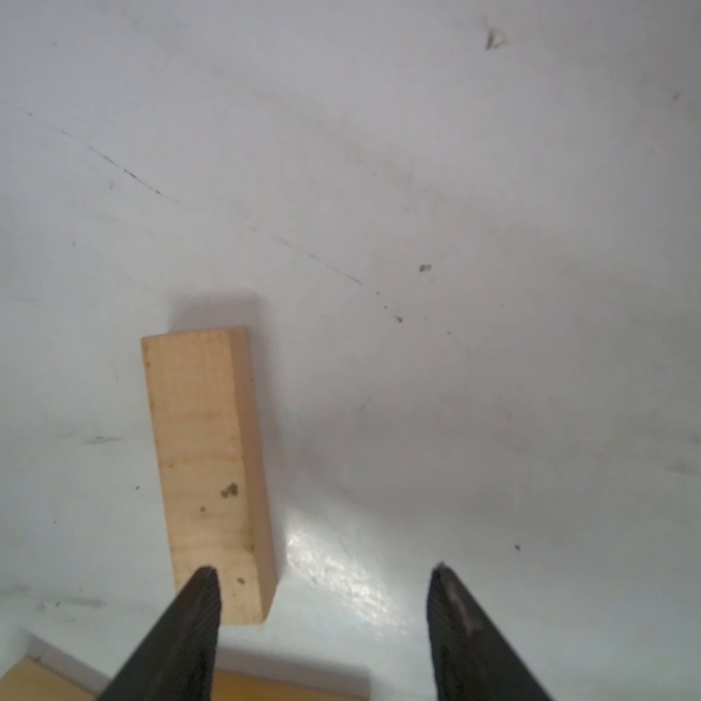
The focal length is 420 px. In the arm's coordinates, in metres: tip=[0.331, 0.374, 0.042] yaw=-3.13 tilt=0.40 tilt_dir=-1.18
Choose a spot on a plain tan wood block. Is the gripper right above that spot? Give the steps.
Plain tan wood block: at (211, 464)
Spot straight below the gripper: (331, 529)
Gap right in the image ≈ -0.030 m
Gap up in the image ≈ 0.022 m
Image right, in the arm's axes = (cos(yaw), sin(yaw)) = (cos(-3.13), sin(-3.13)) = (-1.000, -0.012)
Image up, in the arm's axes = (-sin(yaw), cos(yaw)) = (0.012, -1.000)
Move = gap right × image right + gap up × image up = -0.030 × (-1.000, -0.012) + 0.022 × (0.012, -1.000) = (0.030, -0.022) m
Target = tip + move = (0.331, 0.374) + (0.030, -0.022) = (0.361, 0.352) m
Distance to move = √(0.030² + (-0.022)²) = 0.037 m
Lined up (within 0.02 m)? 0.037 ≥ 0.02, so no
